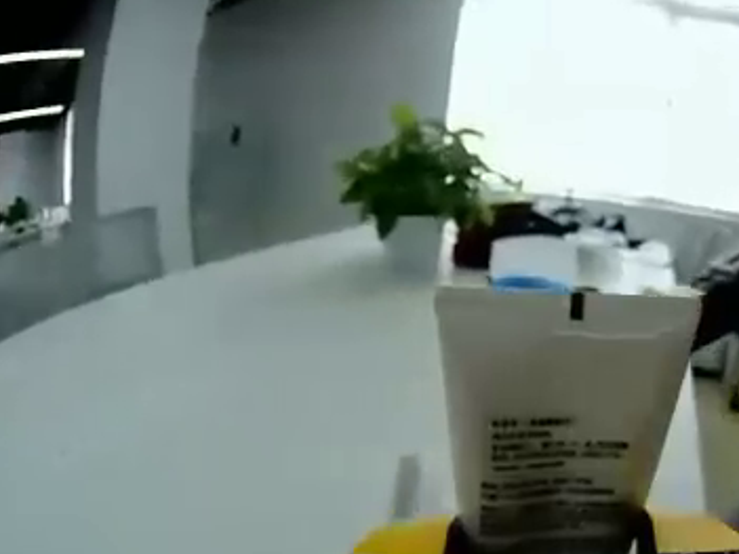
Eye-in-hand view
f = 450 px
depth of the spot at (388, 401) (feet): 1.5
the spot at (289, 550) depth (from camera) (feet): 0.9
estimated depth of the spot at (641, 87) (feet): 5.9
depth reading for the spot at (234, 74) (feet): 9.7
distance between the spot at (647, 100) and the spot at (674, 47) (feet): 1.1
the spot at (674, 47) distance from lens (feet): 5.4
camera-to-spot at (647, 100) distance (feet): 5.8
